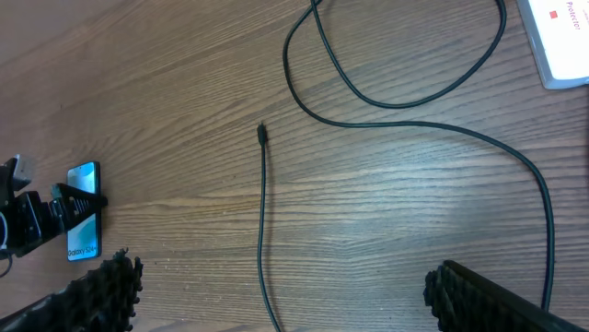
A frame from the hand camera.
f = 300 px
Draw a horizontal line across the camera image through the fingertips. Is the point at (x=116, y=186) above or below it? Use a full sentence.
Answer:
In the camera image, the point at (x=116, y=186) is above the fingertips.
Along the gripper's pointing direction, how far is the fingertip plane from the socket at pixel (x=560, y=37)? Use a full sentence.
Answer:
Measured along the approach axis, the fingertips are short of the socket at pixel (x=560, y=37) by 20.3 cm.
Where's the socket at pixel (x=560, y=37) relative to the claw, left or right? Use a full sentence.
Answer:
To center on the socket at pixel (x=560, y=37), the arm must translate right.
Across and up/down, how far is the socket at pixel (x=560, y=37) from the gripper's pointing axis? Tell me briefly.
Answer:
You'd move 22.6 cm right and 6.5 cm up.
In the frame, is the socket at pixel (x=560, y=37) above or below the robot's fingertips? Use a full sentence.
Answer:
The socket at pixel (x=560, y=37) appears above the robot's fingertips in the frame.
